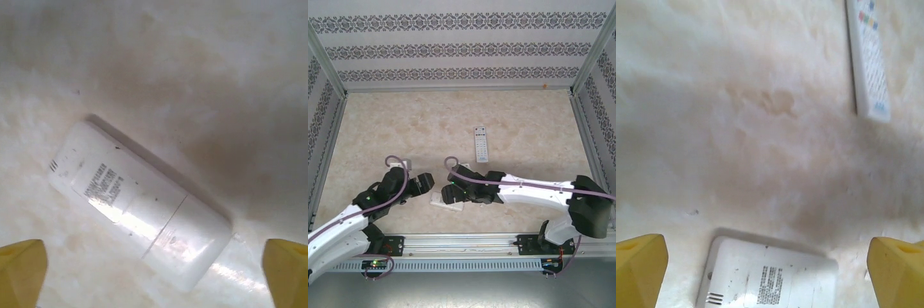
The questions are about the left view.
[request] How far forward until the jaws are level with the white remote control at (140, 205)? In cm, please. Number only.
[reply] 6.1
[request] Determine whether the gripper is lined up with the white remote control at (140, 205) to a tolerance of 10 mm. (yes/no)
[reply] no
